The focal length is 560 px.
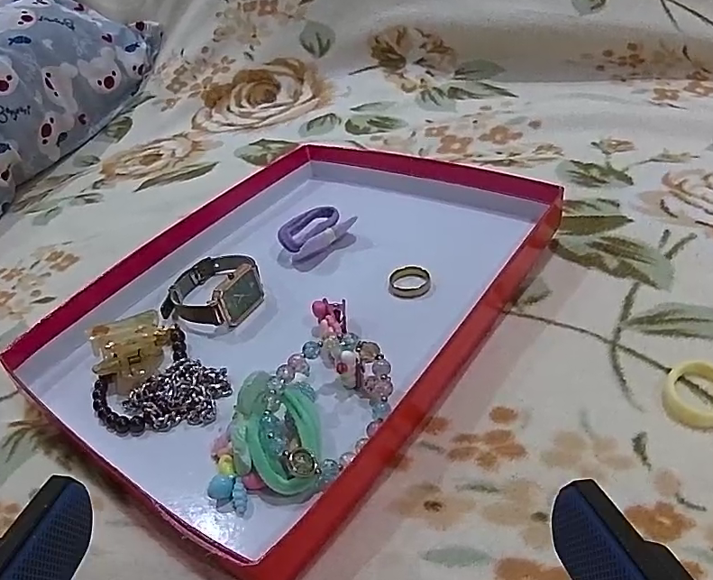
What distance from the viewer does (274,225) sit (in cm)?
37.4

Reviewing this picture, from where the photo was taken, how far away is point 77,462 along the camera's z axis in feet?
0.715

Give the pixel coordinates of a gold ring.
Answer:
(411, 281)

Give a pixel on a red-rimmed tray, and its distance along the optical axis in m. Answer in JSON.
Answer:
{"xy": [497, 296], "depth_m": 0.254}

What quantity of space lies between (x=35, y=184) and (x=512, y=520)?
2.273ft

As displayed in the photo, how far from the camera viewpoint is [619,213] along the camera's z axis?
339 mm

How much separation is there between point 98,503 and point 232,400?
0.252 feet

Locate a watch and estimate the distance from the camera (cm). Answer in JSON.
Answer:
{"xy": [221, 293], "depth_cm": 28.3}

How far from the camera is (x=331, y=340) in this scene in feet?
0.788

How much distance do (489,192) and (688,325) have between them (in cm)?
15.6

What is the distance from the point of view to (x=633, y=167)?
38.0 centimetres

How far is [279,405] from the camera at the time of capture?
0.212 meters

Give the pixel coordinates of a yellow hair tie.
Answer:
(701,393)

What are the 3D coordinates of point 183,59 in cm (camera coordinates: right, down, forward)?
(-22.8, -31.6, 68.1)

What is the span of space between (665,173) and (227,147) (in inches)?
16.90

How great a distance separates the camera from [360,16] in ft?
1.902

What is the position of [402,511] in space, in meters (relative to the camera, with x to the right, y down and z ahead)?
(0.017, 0.076, 0.181)

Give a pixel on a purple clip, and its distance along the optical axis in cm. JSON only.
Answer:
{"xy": [311, 234], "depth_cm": 33.5}

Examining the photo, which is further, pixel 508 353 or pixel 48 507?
pixel 508 353

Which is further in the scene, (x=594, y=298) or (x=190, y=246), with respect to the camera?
(x=190, y=246)

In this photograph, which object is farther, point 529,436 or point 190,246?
point 190,246

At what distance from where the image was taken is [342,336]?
0.799ft
